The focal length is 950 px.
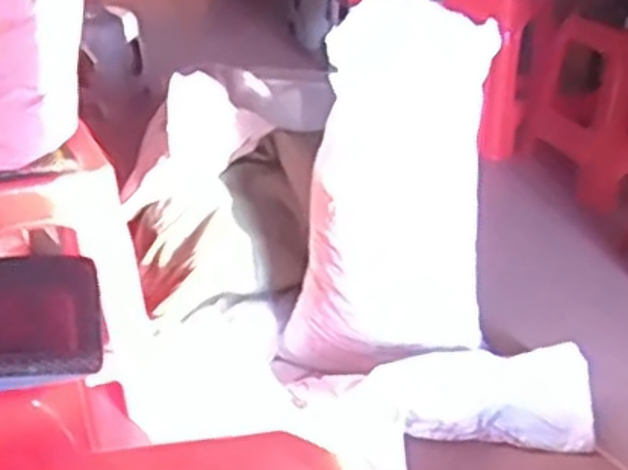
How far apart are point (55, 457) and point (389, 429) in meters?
0.682

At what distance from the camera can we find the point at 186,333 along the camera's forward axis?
1820 millimetres

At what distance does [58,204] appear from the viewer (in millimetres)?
1531

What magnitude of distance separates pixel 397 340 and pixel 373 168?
33.8 cm

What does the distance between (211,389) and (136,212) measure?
498 mm

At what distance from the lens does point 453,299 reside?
72.23 inches

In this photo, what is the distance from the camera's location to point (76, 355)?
1080 mm

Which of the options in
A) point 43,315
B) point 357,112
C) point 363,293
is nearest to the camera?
point 43,315

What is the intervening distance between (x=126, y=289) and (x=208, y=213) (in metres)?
0.296

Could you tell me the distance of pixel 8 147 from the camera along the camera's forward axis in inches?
56.92

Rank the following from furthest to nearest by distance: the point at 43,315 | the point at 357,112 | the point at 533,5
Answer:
the point at 533,5 > the point at 357,112 > the point at 43,315

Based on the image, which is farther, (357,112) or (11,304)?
(357,112)

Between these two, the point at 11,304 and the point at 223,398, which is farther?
the point at 223,398

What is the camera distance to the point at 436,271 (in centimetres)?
180.0

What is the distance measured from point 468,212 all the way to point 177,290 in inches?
22.97

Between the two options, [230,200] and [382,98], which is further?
[230,200]

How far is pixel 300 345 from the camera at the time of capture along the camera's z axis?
1.877m

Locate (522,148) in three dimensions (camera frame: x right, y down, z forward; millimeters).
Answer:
(610, -251, 2791)

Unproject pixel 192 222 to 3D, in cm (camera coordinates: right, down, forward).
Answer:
(-24.3, -2.4, 191.1)

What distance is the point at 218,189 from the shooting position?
1.984 meters

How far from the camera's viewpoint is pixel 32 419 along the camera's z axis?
41.97 inches

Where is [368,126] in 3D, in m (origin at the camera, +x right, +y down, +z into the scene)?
(0.091, -0.181, 1.590)

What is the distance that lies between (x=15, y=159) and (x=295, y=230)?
2.336 ft
